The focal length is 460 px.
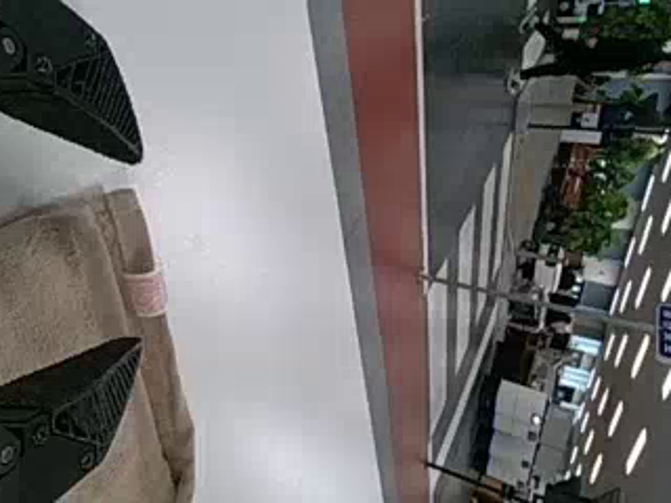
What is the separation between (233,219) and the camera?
324 mm

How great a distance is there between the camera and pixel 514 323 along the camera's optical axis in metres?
8.69

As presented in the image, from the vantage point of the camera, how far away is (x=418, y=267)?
3.56m

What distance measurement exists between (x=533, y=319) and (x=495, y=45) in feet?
18.21

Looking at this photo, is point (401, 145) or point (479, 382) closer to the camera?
point (401, 145)

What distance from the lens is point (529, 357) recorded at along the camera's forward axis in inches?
368.06

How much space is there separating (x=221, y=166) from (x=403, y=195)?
2.74 m

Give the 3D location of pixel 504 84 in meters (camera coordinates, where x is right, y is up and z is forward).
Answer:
(1.906, 1.893, 5.228)

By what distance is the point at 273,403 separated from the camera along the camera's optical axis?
42.1 centimetres

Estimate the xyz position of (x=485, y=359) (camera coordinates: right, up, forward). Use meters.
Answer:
(2.580, -1.869, 7.998)

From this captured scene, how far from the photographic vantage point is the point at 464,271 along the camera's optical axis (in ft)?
16.84

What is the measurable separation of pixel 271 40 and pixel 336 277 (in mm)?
246

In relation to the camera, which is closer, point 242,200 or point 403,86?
point 242,200

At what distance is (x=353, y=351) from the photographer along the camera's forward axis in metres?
0.56

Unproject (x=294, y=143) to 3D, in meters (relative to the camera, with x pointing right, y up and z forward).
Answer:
(-0.034, 0.088, 0.367)

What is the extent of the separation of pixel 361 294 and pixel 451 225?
1.94 metres

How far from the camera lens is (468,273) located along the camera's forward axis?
5.30 metres

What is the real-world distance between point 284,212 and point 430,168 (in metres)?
3.16

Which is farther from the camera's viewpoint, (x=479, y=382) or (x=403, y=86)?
(x=479, y=382)

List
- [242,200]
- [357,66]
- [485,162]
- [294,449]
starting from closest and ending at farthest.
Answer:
[242,200]
[294,449]
[357,66]
[485,162]

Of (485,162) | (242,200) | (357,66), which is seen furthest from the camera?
(485,162)

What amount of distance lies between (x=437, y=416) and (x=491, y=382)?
3775mm

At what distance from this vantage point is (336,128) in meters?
2.04
